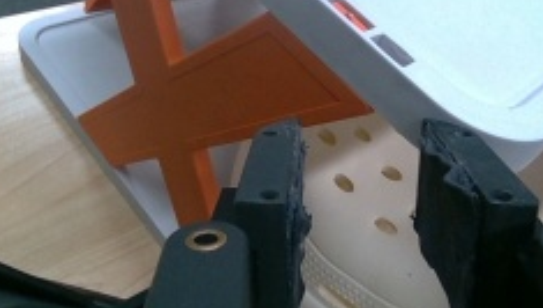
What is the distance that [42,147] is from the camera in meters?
0.27

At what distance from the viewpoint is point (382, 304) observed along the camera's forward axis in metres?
0.20

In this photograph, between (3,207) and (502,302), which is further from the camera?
(3,207)

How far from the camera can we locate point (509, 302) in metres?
0.08

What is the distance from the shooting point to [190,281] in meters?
0.06

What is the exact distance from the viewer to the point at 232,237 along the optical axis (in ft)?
0.24

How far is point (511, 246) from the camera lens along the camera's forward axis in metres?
0.07

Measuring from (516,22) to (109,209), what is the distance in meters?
0.20

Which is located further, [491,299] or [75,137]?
[75,137]

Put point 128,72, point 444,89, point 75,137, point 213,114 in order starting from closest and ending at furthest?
point 444,89, point 213,114, point 75,137, point 128,72

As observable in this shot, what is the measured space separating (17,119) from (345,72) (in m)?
0.23

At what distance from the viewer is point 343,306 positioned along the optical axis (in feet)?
0.69

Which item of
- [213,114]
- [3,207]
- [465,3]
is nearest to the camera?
[465,3]

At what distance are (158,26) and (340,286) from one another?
123 mm

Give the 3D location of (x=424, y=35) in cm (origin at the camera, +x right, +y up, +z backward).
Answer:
(3.6, 2.8, -11.6)

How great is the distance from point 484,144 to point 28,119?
0.851ft

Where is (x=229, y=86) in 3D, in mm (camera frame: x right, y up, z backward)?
(-13, 22, -166)

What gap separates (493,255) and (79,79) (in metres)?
0.27

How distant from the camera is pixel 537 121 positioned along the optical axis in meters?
0.10

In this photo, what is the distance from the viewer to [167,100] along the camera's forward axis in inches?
7.58

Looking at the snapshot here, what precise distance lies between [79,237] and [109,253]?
17mm

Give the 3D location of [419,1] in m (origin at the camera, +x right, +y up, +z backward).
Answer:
(0.041, 0.043, -0.137)

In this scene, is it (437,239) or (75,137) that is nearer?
(437,239)
